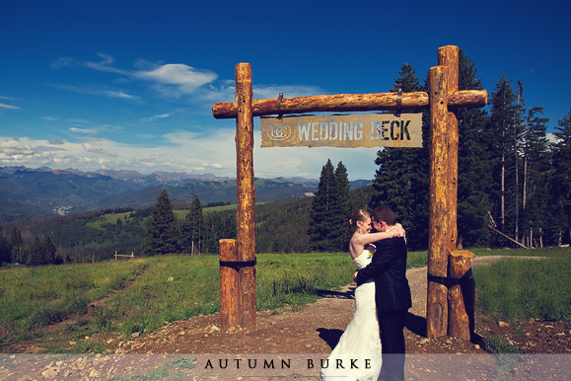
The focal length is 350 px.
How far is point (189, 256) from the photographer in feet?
103

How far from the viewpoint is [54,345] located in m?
8.34

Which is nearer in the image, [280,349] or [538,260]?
[280,349]

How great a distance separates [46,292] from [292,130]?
45.6 ft

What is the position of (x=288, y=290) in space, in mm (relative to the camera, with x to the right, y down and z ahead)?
(103, 2972, 10737)

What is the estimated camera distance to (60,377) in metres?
6.12

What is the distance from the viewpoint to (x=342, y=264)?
16.7 meters

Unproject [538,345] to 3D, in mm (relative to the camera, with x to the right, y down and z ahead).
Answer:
(4127, 2515, 5773)

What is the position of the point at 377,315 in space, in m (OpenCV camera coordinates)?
(1.24, 1.66, 4.79)

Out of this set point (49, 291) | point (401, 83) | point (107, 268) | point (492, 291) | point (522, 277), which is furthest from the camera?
point (401, 83)

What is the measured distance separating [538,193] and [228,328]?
4135 cm

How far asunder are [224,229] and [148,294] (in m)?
64.6

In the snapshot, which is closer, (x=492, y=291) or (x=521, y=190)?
(x=492, y=291)

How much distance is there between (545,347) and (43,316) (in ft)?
40.7

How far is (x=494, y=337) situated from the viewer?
6.00 metres

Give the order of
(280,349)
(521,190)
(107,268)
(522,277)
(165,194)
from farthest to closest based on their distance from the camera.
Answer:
(165,194)
(521,190)
(107,268)
(522,277)
(280,349)

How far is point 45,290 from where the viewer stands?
50.4 ft

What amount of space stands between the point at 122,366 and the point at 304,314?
3.73 m

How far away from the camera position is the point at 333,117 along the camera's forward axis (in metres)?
6.37

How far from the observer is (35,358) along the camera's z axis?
24.3ft

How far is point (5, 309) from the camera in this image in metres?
11.8

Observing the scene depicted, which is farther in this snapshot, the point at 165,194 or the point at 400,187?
the point at 165,194

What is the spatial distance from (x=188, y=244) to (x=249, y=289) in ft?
207
